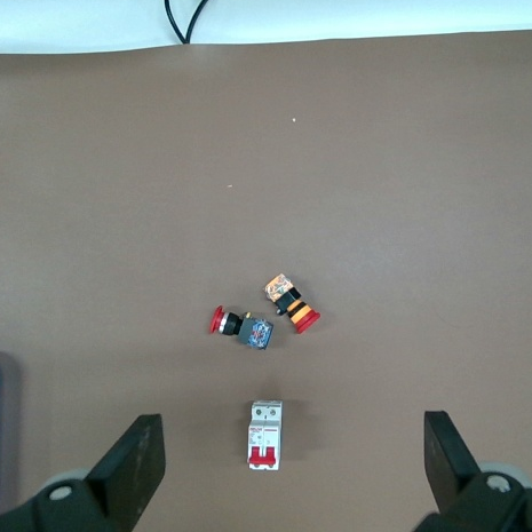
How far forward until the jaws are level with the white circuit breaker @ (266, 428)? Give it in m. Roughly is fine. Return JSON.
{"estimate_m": 0.34}
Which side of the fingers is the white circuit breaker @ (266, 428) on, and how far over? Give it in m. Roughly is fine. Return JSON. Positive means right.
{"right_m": -0.05}
